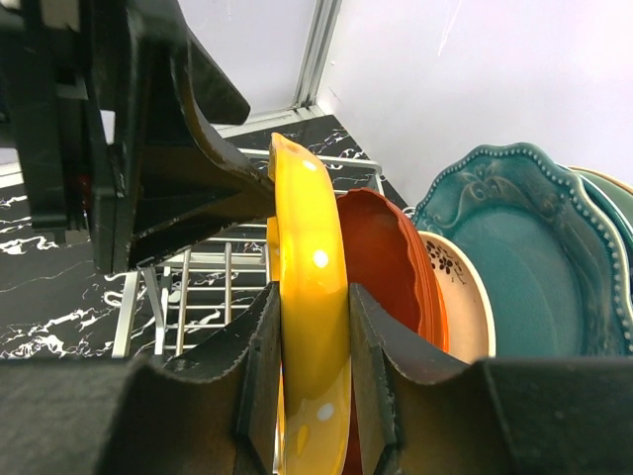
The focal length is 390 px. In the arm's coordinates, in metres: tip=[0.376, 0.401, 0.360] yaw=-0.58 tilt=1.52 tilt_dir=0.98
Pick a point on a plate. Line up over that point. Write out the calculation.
Plate: at (546, 252)
Spot straight below the gripper: (315, 292)
Offset right in the picture ≈ 0.133 m
Offset up in the picture ≈ 0.049 m
Picture right, in the arm's axes = (cos(yaw), sin(yaw)) = (cos(-0.58), sin(-0.58)) = (0.836, -0.548)
Picture up, in the arm's axes = (-sin(yaw), cos(yaw)) = (0.548, 0.836)
Move = offset right * picture right + offset up * picture up = 0.133 * (0.836, -0.548) + 0.049 * (0.548, 0.836) = (0.138, -0.032) m
Goal = tip + move = (0.376, 0.401) + (0.138, -0.032) = (0.514, 0.369) m
Length of the move = sqrt(0.138^2 + (-0.032)^2) = 0.142 m
Already lined up (within 0.02 m)? 0.142 >= 0.02, so no
